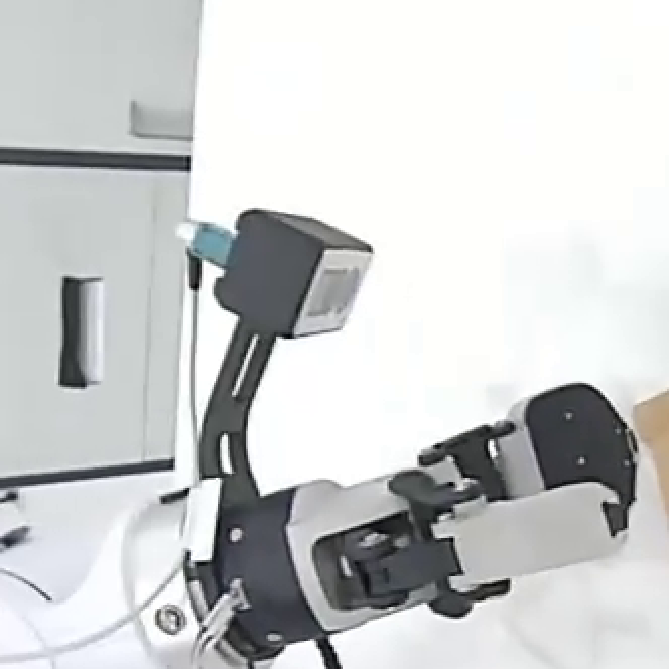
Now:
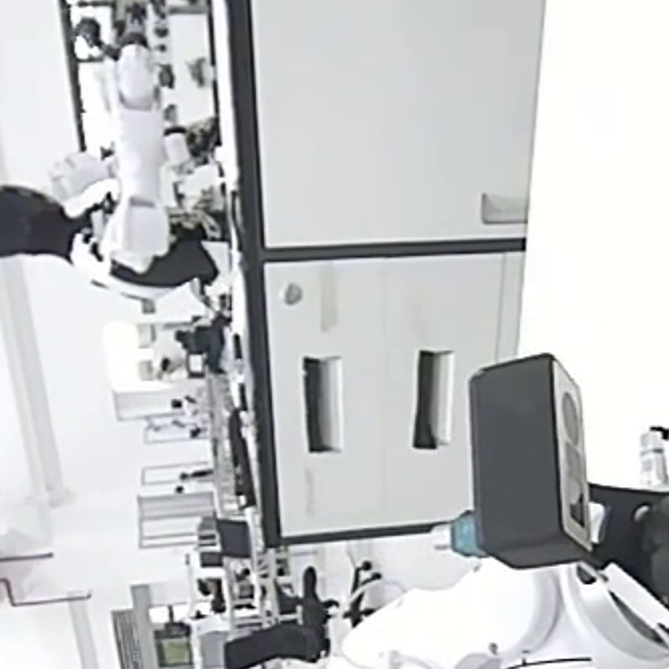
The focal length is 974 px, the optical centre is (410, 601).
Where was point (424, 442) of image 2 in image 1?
[72, 379]
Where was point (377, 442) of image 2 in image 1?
[17, 379]
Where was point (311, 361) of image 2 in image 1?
out of view
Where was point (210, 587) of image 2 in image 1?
out of view
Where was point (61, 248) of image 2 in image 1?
out of view
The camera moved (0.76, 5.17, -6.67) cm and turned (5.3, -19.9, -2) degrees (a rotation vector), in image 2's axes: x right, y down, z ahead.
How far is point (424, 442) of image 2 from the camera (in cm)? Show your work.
Same point in image 1: (72, 379)
Lens distortion: small
Corrected for the turn = (72, 379) rotated by (-5.3, 19.9, 2) degrees = (431, 477)
Disparity in y = 477 - 442 = 35 px
Pixels from centre = 477 - 601 = -124 px
Depth = (focal length * move down - pixels from centre * move ahead) / disparity = (974 * 5.17 - (-124) * (-6.67)) / 35 = (5035.58 - 827.08) / 35 = 4208.5 / 35 = 120.2 cm
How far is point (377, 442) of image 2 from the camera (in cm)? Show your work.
Same point in image 1: (17, 379)
Lens distortion: small
Corrected for the turn = (17, 379) rotated by (-5.3, 19.9, 2) degrees = (384, 478)
Disparity in y = 478 - 442 = 36 px
Pixels from centre = 478 - 601 = -123 px
Depth = (focal length * move down - pixels from centre * move ahead) / disparity = (974 * 5.17 - (-123) * (-6.67)) / 36 = (5035.58 - 820.41) / 36 = 4215.17 / 36 = 117.1 cm
